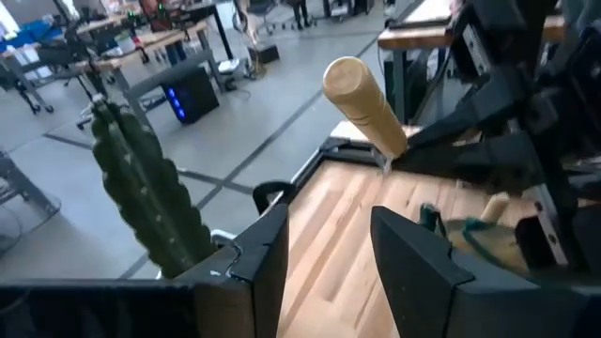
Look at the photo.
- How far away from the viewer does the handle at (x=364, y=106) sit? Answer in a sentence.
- The depth is 4.6 inches.
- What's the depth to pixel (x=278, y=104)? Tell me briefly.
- Approximately 130.7 inches.
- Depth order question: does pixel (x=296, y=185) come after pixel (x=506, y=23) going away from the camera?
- yes
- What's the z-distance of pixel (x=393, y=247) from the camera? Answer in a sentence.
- Its depth is about 3.3 inches.
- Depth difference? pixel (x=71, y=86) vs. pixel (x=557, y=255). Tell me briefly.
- by 201.1 inches
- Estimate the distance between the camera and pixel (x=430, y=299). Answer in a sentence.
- I'd estimate 2.6 inches.
